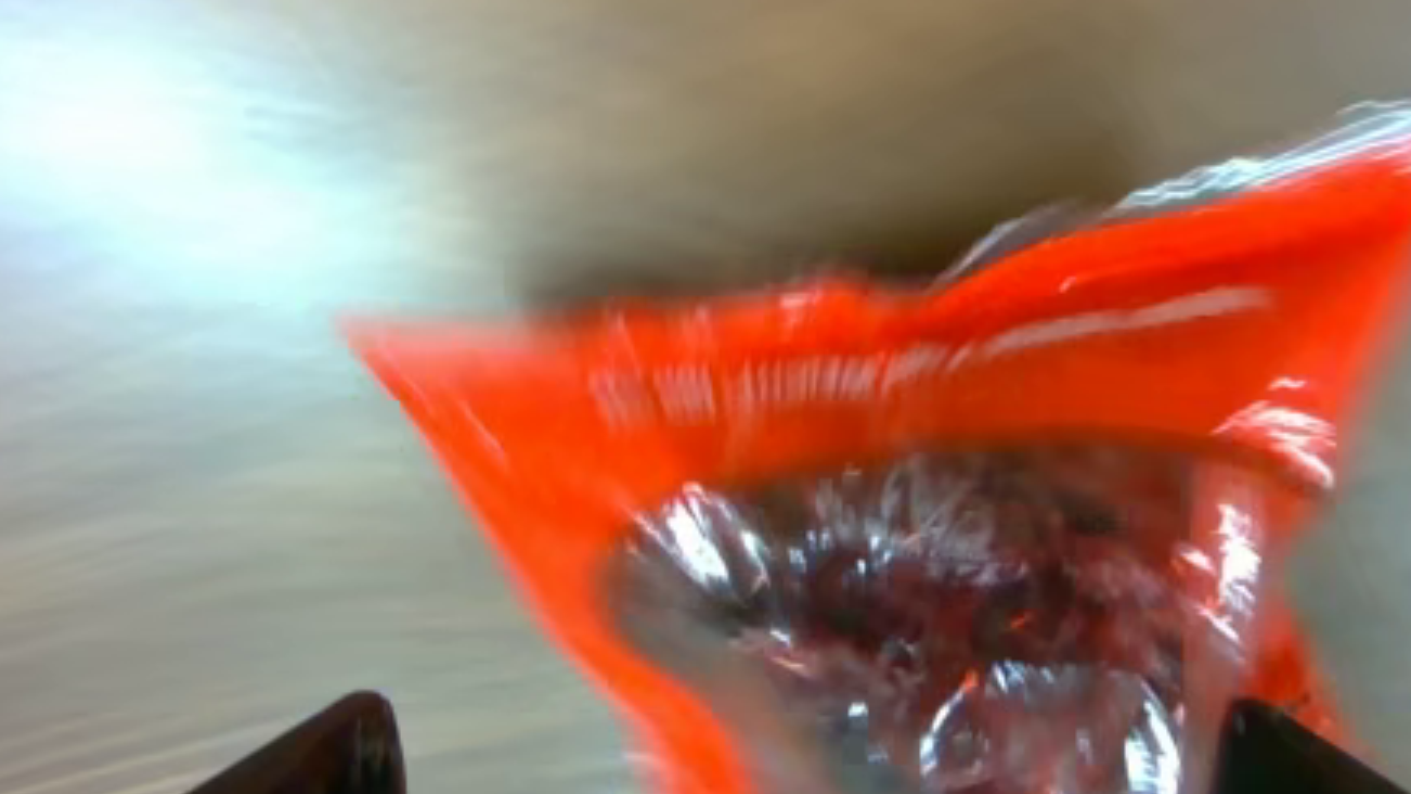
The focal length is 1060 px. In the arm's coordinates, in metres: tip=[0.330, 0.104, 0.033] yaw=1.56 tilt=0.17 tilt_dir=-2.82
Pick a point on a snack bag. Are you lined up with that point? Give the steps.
Snack bag: at (892, 519)
Where the gripper would land: (822, 564)
Offset right in the image ≈ 0.008 m
Offset up in the image ≈ 0.006 m
Image right, in the arm's axes = (cos(yaw), sin(yaw)) = (cos(1.56), sin(1.56)) = (0.011, 1.000)
Image up, in the arm's axes = (-sin(yaw), cos(yaw)) = (-1.000, 0.011)
Move = offset right * image right + offset up * image up = 0.008 * (0.011, 1.000) + 0.006 * (-1.000, 0.011) = (-0.006, 0.008) m
New position = tip + move = (0.330, 0.104) + (-0.006, 0.008) = (0.324, 0.112) m
Length of the move = sqrt((-0.006)^2 + 0.008^2) = 0.010 m
Lined up (within 0.02 m)? 0.010 < 0.02, so yes
